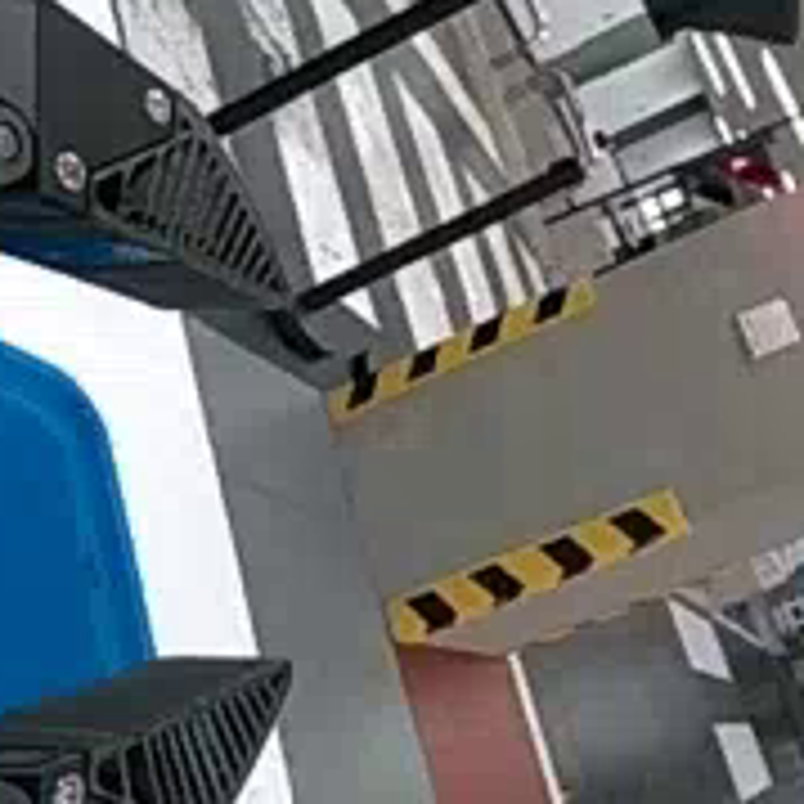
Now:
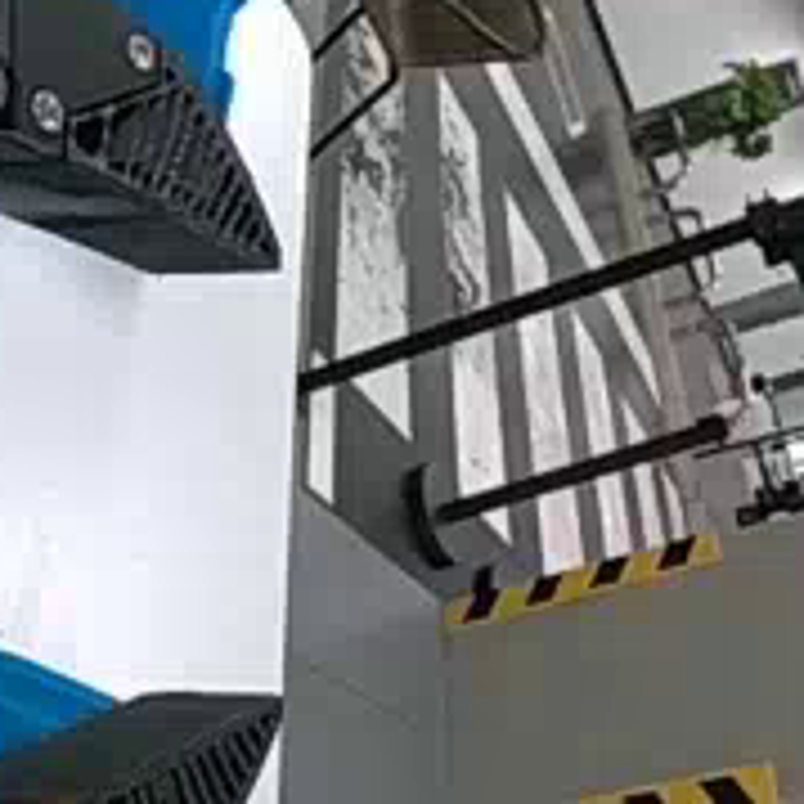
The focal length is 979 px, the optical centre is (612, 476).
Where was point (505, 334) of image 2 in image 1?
[328, 107]
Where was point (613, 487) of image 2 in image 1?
[470, 258]
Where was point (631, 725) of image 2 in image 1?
[533, 478]
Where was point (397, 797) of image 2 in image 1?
[318, 583]
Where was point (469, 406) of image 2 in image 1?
[306, 188]
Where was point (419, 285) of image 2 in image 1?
[224, 60]
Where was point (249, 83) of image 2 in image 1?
out of view
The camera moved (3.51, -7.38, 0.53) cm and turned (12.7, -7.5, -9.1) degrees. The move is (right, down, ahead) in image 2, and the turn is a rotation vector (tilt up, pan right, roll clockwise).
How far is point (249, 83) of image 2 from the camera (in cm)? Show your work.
In image 1: out of view, so can't triangulate
Depth by eye ≈ 77.1 cm
